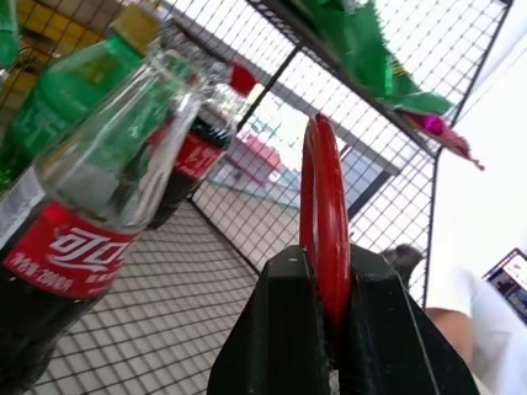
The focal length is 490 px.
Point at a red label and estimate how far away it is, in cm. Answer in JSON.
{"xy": [67, 256], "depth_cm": 17.8}
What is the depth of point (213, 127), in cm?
37.8
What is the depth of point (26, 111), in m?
0.26
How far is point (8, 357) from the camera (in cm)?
20.1
